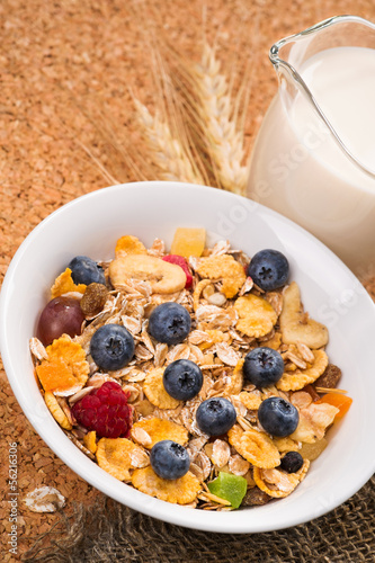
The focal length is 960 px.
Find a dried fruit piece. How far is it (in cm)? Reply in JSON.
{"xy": [148, 273], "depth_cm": 32.7}
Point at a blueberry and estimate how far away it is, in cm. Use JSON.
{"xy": [112, 347], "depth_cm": 30.5}
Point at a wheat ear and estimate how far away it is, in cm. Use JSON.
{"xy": [221, 123], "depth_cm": 39.8}
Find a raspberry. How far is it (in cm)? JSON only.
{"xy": [105, 411], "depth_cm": 29.2}
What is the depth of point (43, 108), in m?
0.415
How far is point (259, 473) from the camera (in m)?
0.299
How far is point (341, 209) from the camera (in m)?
0.336
